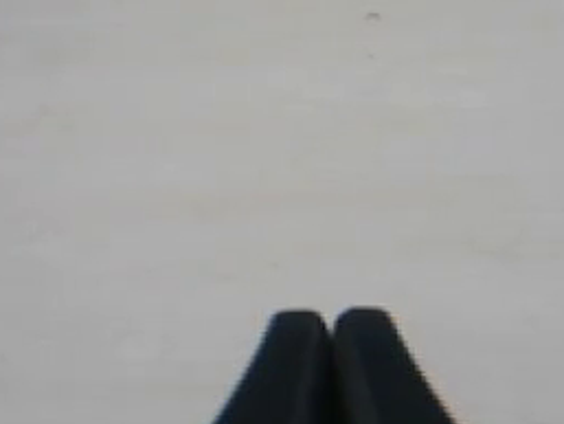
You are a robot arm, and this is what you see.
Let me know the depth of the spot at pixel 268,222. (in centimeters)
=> The camera is 41.6cm from the spot at pixel 268,222.
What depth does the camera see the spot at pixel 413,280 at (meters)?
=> Around 0.383m.
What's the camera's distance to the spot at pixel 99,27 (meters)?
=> I'd say 0.545m.
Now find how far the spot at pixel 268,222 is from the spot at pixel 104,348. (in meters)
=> That's roughly 0.081m.
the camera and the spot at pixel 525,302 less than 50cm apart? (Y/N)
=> Y.
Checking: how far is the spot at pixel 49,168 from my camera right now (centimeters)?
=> It's about 45.6cm away.
